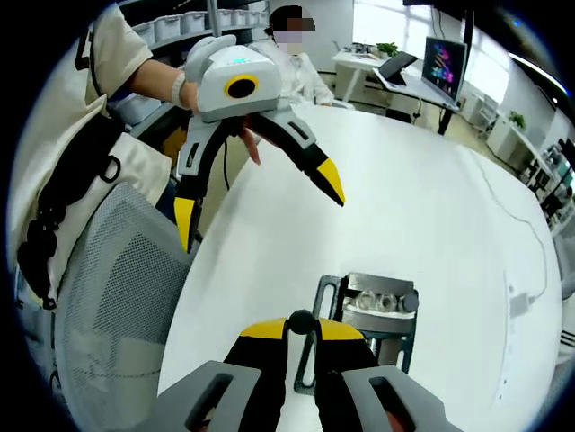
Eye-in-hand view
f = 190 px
<question>Is the surface at (155, 189) further away from the camera than the stopper at (301, 320)?
a: Yes
b: No</question>
<answer>a</answer>
<question>Give me the depth of the surface at (366, 99).
a: 4.745 meters
b: 2.377 meters</question>
<answer>b</answer>
<question>How far is the surface at (405, 264) from me, looking through this camera?
a: 0.111 meters
b: 0.506 meters
c: 1.083 meters
d: 0.237 meters</question>
<answer>d</answer>
<question>What's the depth of the surface at (175, 363) in this frame?
a: 0.170 meters
b: 0.367 meters</question>
<answer>a</answer>
<question>Would you say the surface at (422, 296) lies more than 0.088 meters from where the camera is?
a: No
b: Yes</question>
<answer>b</answer>
<question>Let me know the depth of the surface at (168, 346).
a: 0.043 meters
b: 0.021 meters
c: 0.182 meters
d: 0.088 meters</question>
<answer>c</answer>
